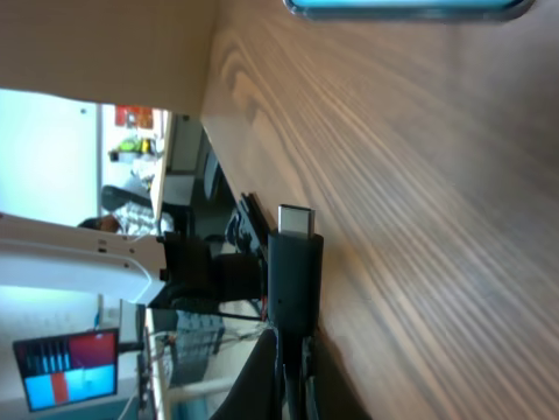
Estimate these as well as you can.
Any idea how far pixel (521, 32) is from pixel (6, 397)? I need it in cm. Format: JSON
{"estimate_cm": 379.9}
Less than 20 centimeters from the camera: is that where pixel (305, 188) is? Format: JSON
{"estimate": false}
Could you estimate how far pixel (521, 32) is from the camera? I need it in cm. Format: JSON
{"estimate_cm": 21.2}
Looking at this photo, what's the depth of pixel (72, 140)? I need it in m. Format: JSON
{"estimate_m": 2.331}
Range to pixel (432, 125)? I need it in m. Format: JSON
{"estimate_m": 0.272}
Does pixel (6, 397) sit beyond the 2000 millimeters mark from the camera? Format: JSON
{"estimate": true}
